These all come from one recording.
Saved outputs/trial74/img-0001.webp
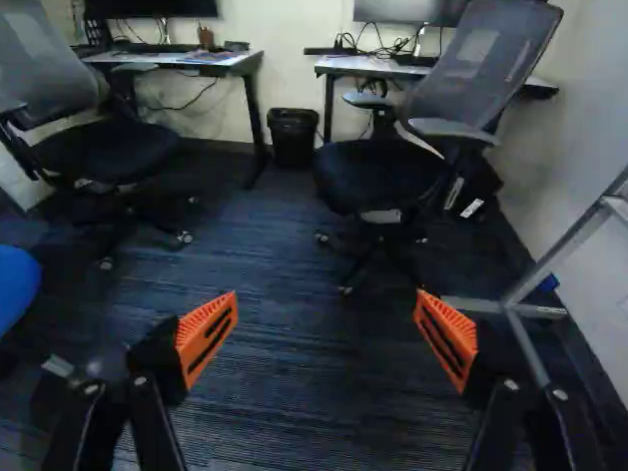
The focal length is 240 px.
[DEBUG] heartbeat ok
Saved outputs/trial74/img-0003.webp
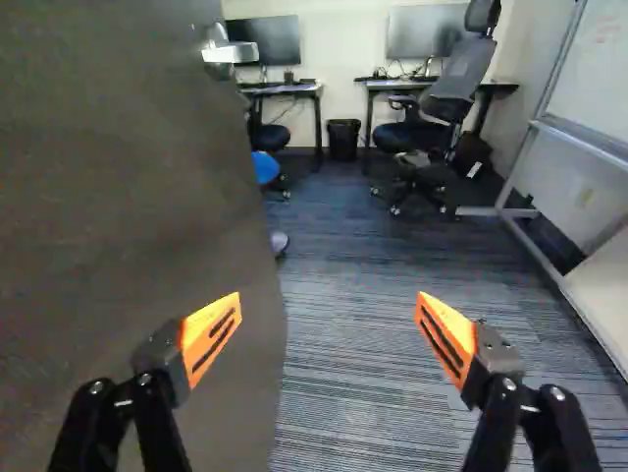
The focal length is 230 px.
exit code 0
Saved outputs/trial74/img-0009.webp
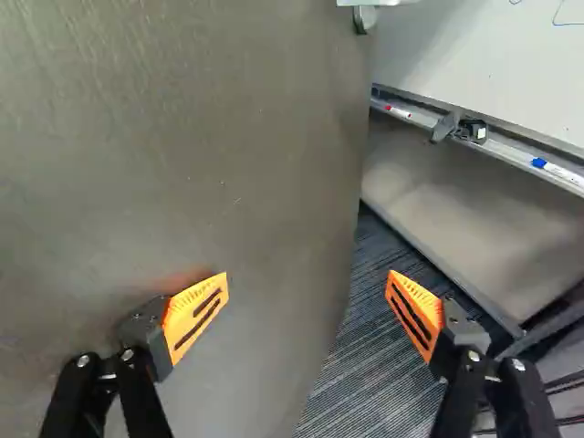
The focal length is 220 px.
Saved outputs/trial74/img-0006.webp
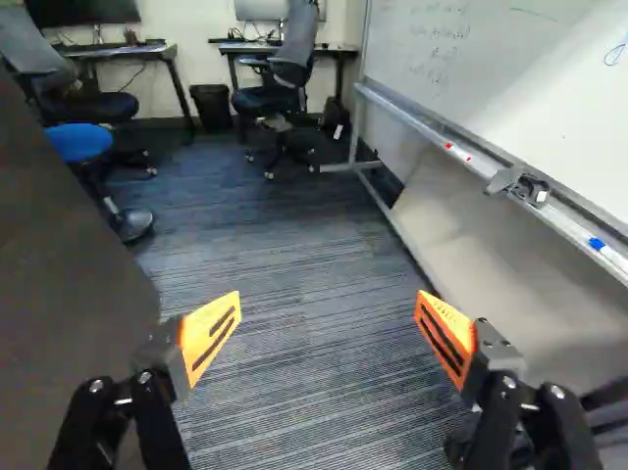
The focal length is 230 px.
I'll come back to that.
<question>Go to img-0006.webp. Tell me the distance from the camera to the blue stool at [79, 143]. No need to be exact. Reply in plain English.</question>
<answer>Depth: 38 inches.</answer>
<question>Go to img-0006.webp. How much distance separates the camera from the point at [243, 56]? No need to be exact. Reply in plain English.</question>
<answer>The depth is 90 inches.</answer>
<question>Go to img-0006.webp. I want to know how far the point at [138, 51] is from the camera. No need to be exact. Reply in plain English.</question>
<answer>68 inches or so.</answer>
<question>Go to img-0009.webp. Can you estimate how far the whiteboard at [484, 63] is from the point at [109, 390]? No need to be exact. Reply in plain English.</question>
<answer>36 inches or so.</answer>
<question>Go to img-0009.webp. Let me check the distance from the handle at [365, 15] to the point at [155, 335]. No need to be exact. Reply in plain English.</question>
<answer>Looks like 14 inches.</answer>
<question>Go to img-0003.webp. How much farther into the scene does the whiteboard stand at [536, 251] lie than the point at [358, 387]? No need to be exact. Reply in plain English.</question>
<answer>About 15 inches.</answer>
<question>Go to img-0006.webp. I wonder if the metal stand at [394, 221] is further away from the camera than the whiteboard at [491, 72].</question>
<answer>yes</answer>
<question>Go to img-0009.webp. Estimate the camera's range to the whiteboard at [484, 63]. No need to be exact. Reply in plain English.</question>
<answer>22 inches.</answer>
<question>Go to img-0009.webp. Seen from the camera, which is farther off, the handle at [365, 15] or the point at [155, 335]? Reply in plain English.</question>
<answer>The handle at [365, 15], it's more distant.</answer>
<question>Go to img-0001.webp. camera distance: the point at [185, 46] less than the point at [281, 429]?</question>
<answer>no</answer>
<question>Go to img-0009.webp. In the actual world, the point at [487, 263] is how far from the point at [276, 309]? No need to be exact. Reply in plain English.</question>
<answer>Looks like 39 inches.</answer>
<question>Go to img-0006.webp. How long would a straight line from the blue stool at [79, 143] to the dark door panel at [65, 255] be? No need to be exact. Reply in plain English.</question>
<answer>Approximately 29 inches.</answer>
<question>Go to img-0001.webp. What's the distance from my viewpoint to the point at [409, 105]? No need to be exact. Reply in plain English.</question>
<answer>36 inches or so.</answer>
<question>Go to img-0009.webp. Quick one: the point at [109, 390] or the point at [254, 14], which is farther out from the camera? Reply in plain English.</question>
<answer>The point at [254, 14] is farther.</answer>
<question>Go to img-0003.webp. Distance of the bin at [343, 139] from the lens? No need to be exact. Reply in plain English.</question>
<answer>Maybe 101 inches.</answer>
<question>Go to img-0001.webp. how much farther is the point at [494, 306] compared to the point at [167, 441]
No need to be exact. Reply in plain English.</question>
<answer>Something like 35 inches.</answer>
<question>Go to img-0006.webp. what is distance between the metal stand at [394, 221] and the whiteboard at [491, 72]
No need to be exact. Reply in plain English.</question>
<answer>It's about 33 inches.</answer>
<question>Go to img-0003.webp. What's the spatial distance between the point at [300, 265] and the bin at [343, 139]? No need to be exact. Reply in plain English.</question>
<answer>They're about 70 inches apart.</answer>
